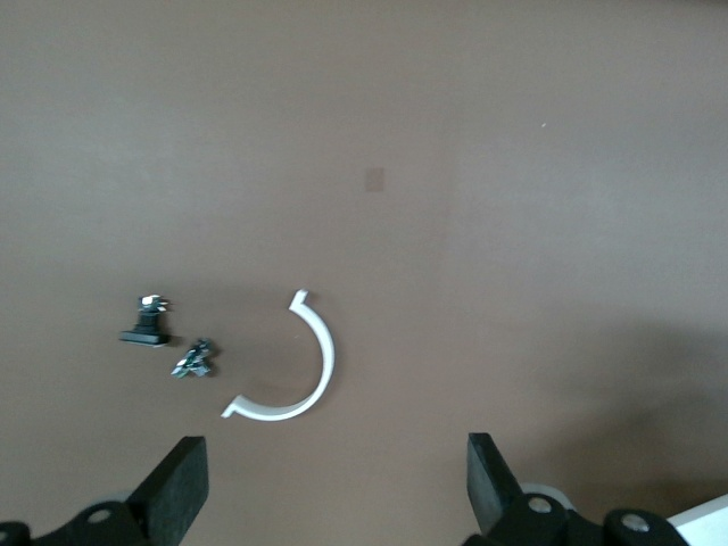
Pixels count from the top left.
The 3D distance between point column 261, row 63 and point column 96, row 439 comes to 54.8 cm.
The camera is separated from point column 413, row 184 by 54.1 cm.
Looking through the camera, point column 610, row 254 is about 53.5 cm away.
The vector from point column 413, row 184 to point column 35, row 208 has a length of 49.4 cm.
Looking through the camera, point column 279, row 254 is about 56.0 cm away.
